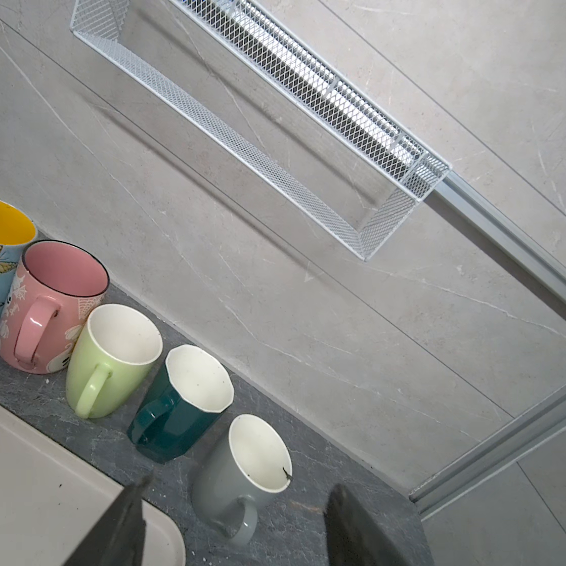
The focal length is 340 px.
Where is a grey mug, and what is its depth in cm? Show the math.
Position in the image: (242, 473)
Edges: (207, 451), (270, 500)
Size in the image = √((270 − 207)² + (500 − 451)²) = 80 px
True size ≈ 7.7 cm
Distance from the camera = focal length × true size / size in the image = 340 × 7.7 / 80 = 32.7 cm
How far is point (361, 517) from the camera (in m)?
0.08
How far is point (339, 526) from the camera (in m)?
0.08
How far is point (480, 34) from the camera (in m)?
0.42
